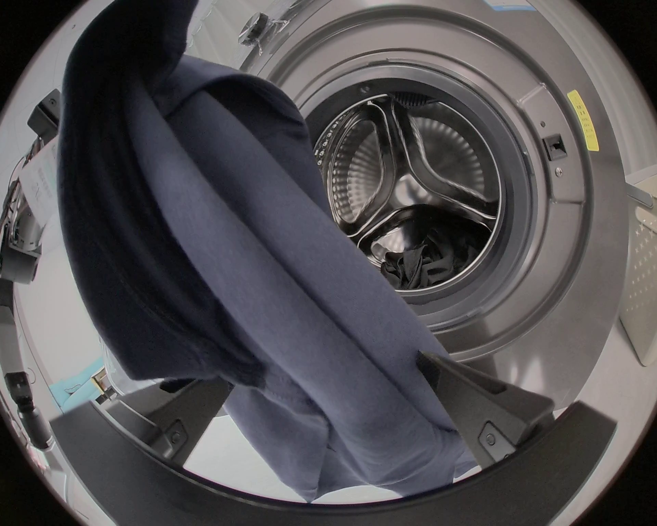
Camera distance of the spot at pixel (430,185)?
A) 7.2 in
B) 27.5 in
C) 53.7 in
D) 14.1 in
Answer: D
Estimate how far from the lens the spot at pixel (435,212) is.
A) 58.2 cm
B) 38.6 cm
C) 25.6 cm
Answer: B
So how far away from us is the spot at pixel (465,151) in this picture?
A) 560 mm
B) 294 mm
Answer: B
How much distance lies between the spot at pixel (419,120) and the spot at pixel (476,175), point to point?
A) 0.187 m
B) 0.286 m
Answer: A
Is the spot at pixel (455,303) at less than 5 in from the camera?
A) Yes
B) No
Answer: B
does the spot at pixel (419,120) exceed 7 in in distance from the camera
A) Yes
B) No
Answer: A
